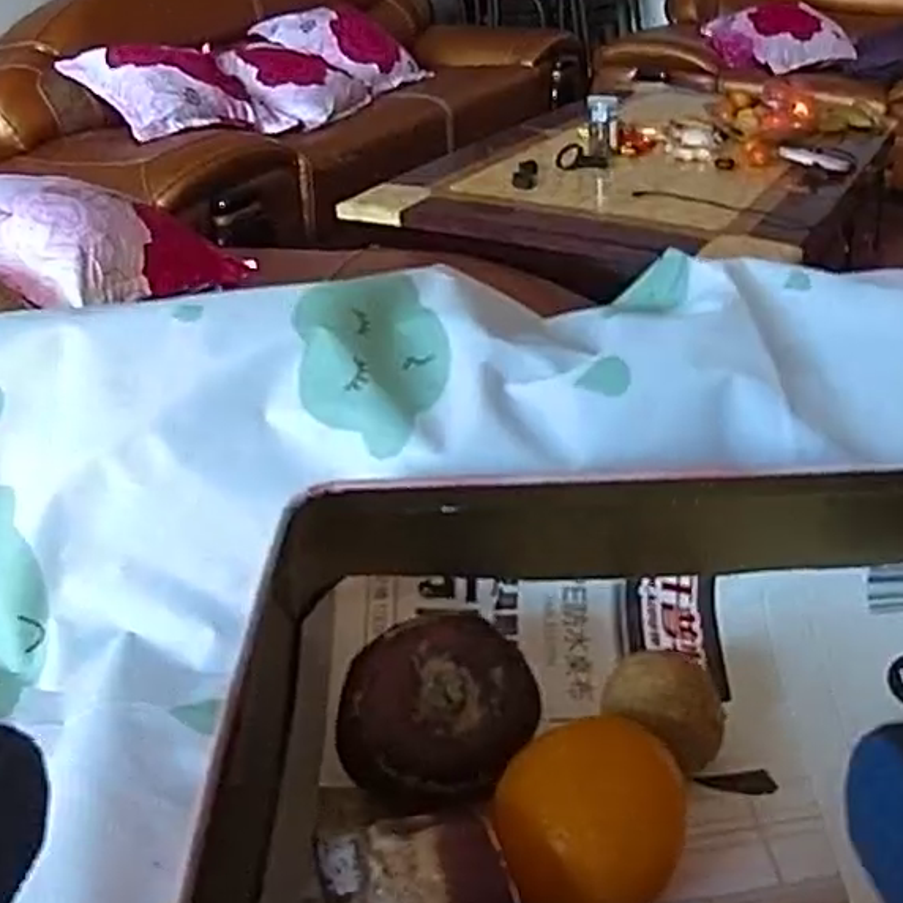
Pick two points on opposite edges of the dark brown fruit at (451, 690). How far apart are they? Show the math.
Real span ≈ 4.3 cm
Opposite edges: (365, 793), (501, 632)
Apparent span = sqrt((501 - 365)^2 + (793 - 632)^2) = 211 px
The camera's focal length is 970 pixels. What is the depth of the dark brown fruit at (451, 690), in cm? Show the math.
Distance = focal length * real span / apparent span = 970 * 4.3 / 211 = 19.8 cm
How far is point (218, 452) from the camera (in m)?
0.242
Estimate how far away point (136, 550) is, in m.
0.240
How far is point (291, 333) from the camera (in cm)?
25.3
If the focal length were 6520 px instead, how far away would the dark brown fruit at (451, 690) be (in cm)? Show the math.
Distance = focal length * real span / apparent span = 6520 * 4.3 / 211 = 132.9 cm
